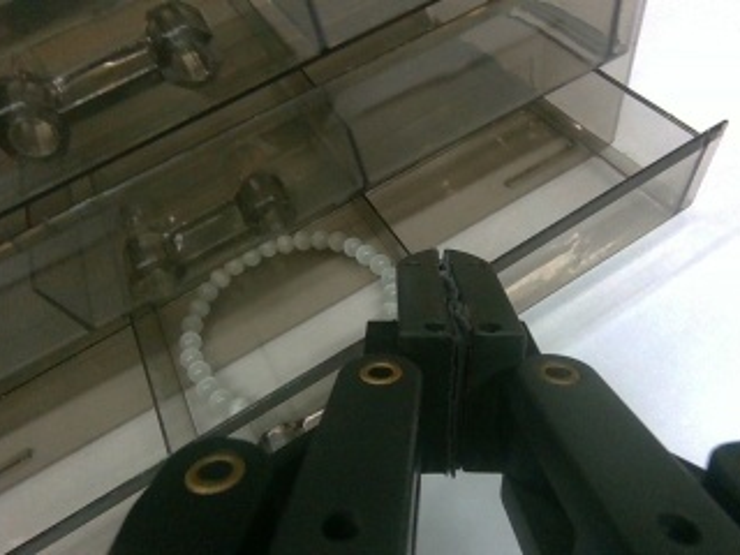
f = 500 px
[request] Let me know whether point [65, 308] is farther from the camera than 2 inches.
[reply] yes
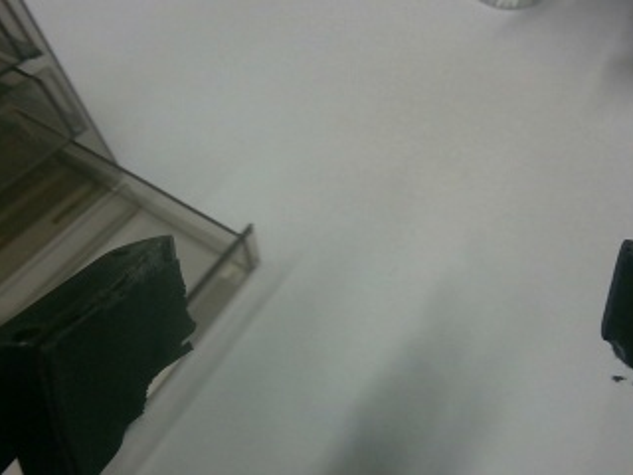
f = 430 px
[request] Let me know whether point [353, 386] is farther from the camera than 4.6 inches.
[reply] yes
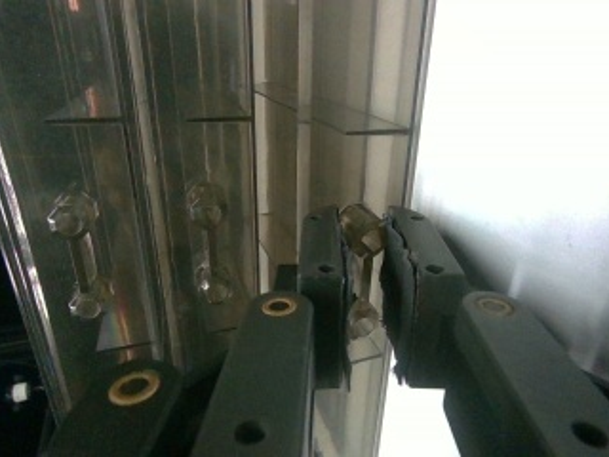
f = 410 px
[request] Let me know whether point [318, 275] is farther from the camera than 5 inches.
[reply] no
